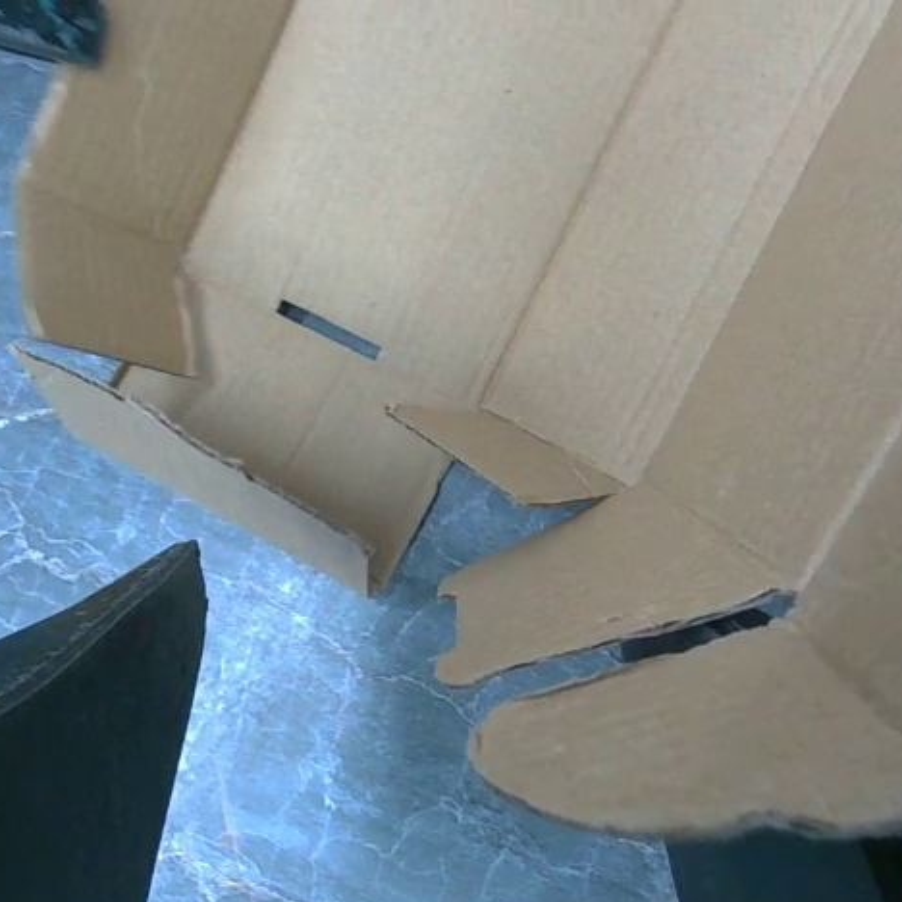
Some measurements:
Aligning the TCP with the cardboard at pixel (606, 172) requires a shift to the right.
The forward offset of the cardboard at pixel (606, 172) from the gripper's fingertips along the gripper's pointing direction is 9.9 centimeters.
